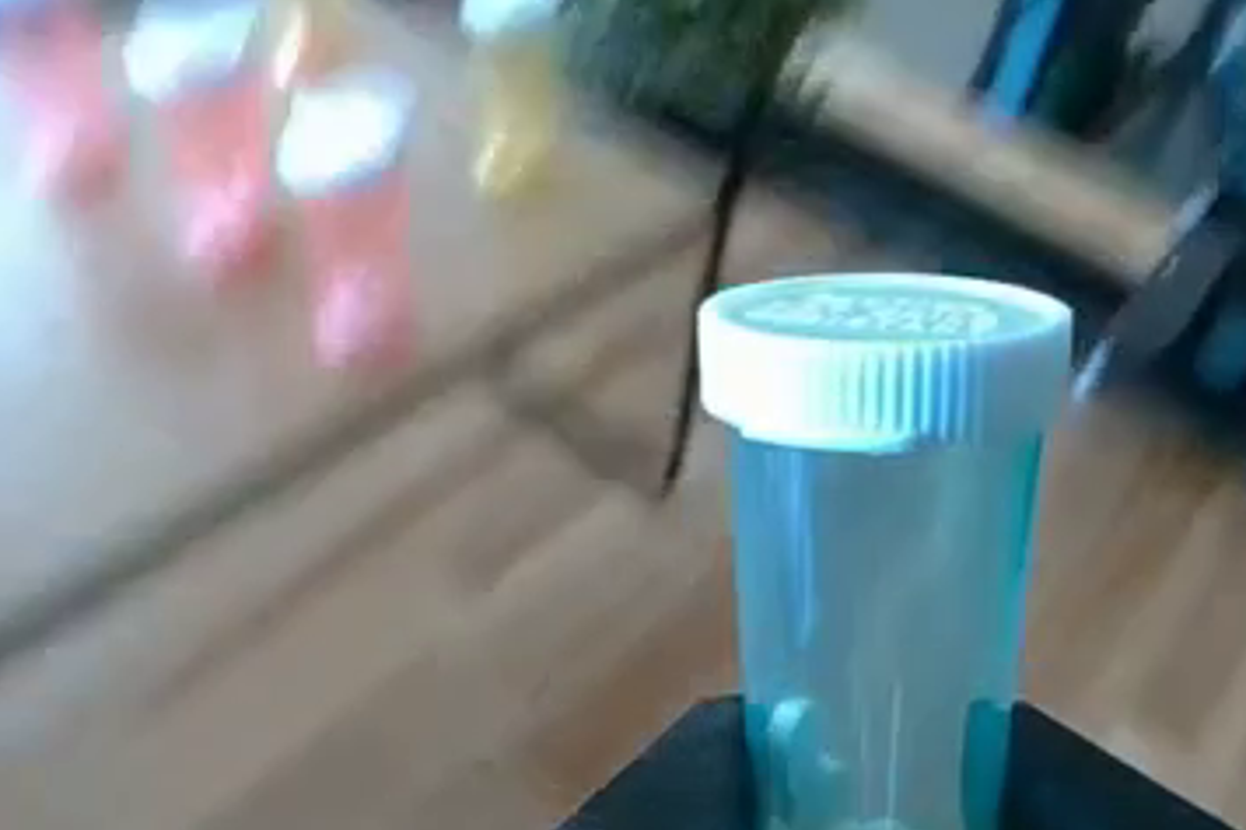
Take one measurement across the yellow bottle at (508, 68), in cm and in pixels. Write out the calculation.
Actual span ≈ 2.6 cm
Endpoints: (472, 68), (560, 70)
Span in pixels = √((560 - 472)² + (70 - 68)²) = 88 px
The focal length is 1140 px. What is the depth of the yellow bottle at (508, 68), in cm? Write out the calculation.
Depth = focal length · actual span / span in pixels = 1140 · 2.6 / 88 = 33.7 cm
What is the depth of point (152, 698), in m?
0.383
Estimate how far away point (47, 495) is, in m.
0.250
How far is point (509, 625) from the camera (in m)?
0.429
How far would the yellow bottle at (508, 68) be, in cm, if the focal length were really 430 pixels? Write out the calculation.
Depth = focal length · actual span / span in pixels = 430 · 2.6 / 88 = 12.7 cm
